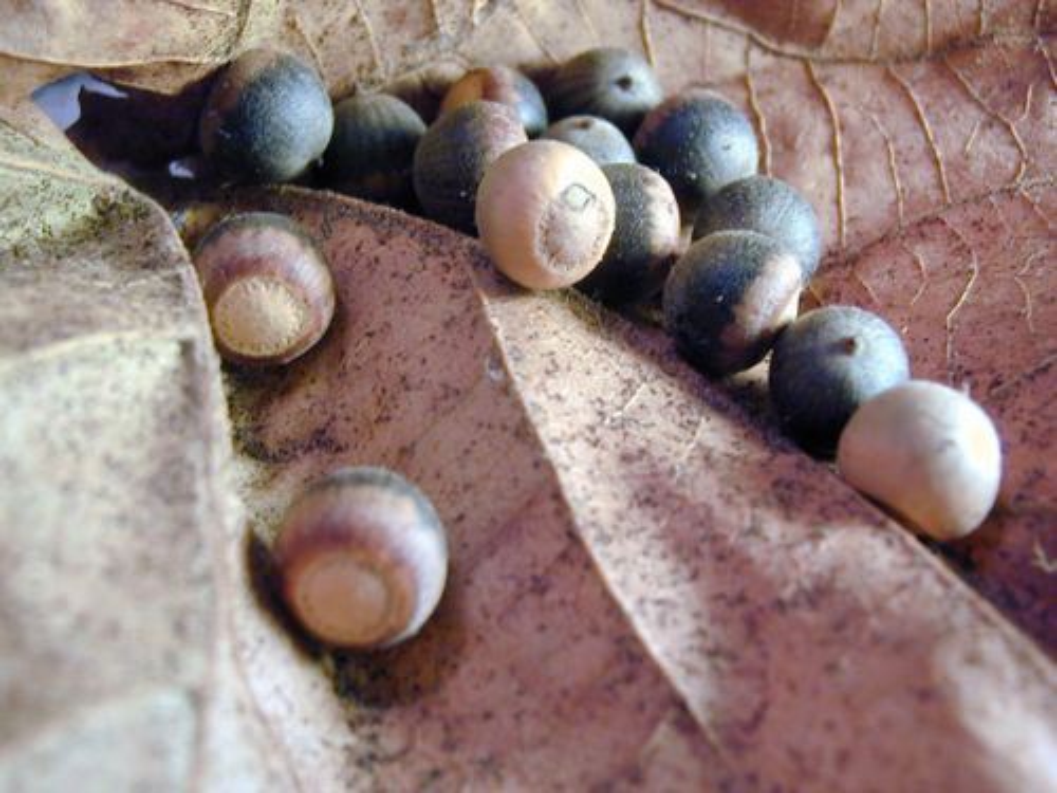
How wide is the dark brown acorn at x=730, y=299, for grasping purposes, in cm? Tell me briefly. I'd say 1.2 cm.
What's the minimum gripper opening that fits around the acorn at x=362, y=559, in cm? Tell me briefly. Approximately 1.2 cm.
So how far is the dark brown acorn at x=730, y=299 from the acorn at x=362, y=559, in cm? Tell me briefly. Best guess: 3.9 cm.
